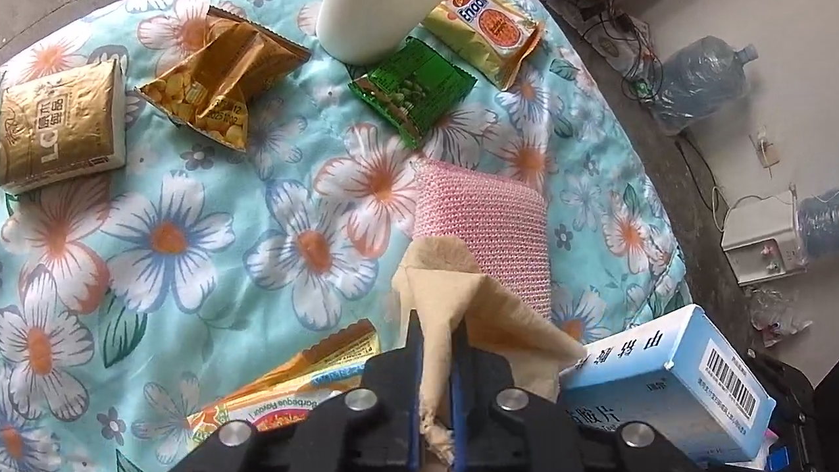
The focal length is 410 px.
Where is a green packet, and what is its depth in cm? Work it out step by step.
Location: (413, 88)
Edge pixels: (383, 59), (445, 115)
Size in the image = sqrt((445 - 383)^2 + (115 - 59)^2) = 84 px
Real size ≈ 5.0 cm
Depth = focal length * real size / size in the image = 410 * 5.0 / 84 = 24.4 cm
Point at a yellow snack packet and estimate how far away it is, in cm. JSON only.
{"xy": [489, 32], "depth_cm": 27.4}
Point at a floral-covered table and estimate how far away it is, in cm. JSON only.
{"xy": [173, 233], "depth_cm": 15.7}
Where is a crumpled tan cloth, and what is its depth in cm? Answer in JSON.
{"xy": [502, 325], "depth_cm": 12.6}
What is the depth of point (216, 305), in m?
0.160
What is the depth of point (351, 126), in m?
0.220
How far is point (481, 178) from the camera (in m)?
0.215
